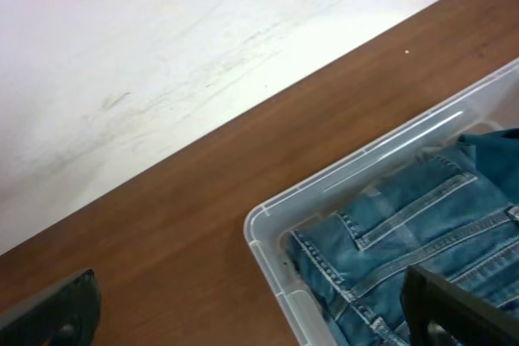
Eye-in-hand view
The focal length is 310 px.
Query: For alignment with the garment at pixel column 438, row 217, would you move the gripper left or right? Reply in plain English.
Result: The garment at pixel column 438, row 217 is positioned to the gripper's right.
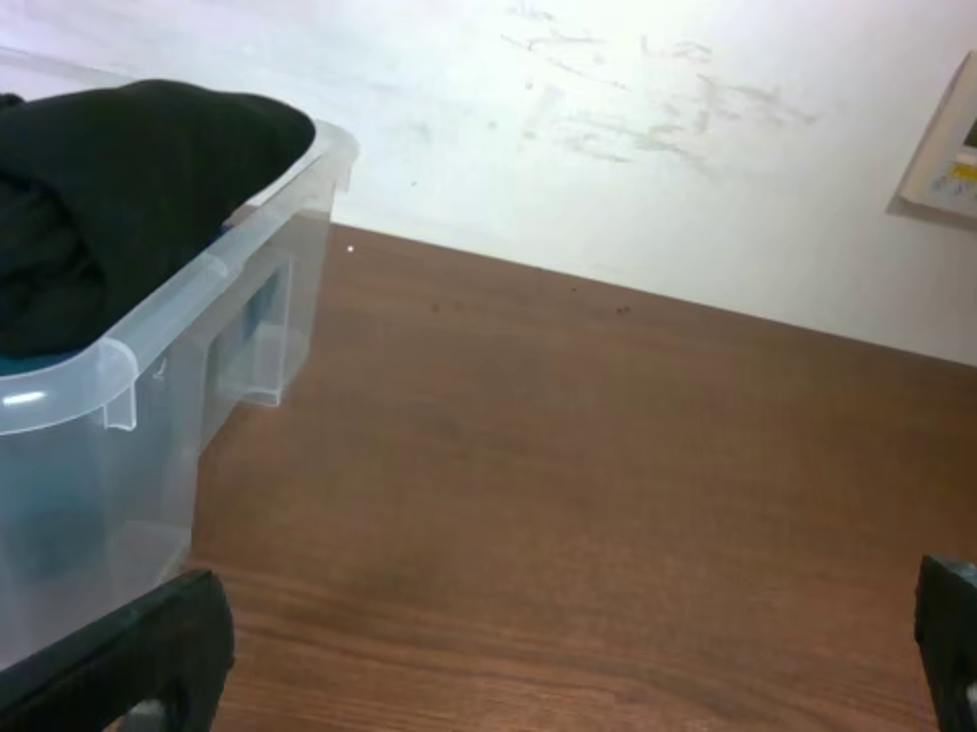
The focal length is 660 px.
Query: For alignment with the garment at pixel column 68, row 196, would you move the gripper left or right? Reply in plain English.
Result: The garment at pixel column 68, row 196 is positioned to the gripper's left.
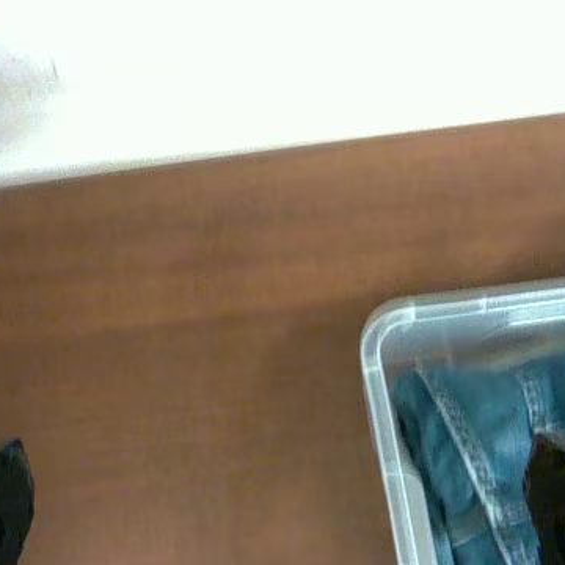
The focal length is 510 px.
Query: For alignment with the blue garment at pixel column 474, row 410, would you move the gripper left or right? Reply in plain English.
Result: The blue garment at pixel column 474, row 410 is positioned to the gripper's right.
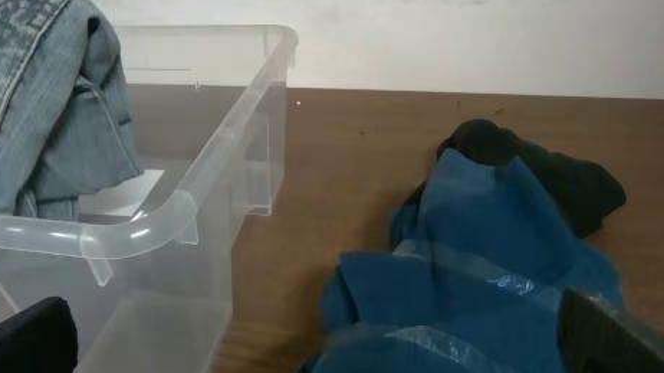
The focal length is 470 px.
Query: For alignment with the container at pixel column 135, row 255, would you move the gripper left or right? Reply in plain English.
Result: The container at pixel column 135, row 255 is positioned to the gripper's left.
